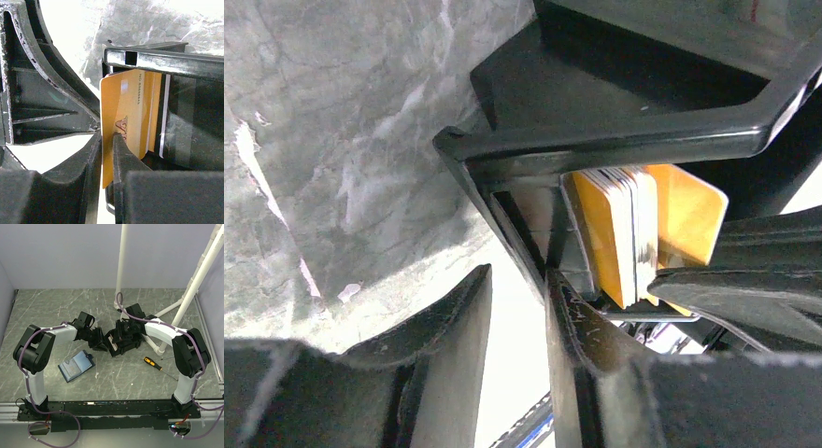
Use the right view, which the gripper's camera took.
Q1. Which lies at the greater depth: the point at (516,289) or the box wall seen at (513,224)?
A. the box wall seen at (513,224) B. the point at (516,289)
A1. B

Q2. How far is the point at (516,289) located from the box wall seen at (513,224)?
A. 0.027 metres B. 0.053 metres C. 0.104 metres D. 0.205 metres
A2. C

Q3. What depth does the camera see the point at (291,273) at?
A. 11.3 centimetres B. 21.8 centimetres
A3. A

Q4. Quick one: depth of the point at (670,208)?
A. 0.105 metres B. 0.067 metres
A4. A

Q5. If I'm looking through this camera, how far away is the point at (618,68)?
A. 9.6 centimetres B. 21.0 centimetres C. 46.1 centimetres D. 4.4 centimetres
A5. A

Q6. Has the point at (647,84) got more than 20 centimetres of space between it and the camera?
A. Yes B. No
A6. B

